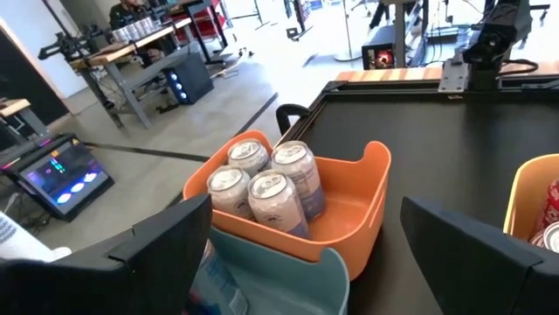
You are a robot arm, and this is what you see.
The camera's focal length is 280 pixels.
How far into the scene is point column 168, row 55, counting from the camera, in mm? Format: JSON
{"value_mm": 3515}
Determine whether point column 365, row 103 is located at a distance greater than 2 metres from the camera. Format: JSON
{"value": false}
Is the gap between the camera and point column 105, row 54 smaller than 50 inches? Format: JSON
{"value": false}
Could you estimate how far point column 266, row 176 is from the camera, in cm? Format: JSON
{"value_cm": 41.4}
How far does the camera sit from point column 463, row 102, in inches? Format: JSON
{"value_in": 24.6}
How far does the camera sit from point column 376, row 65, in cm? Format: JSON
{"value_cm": 236.7}
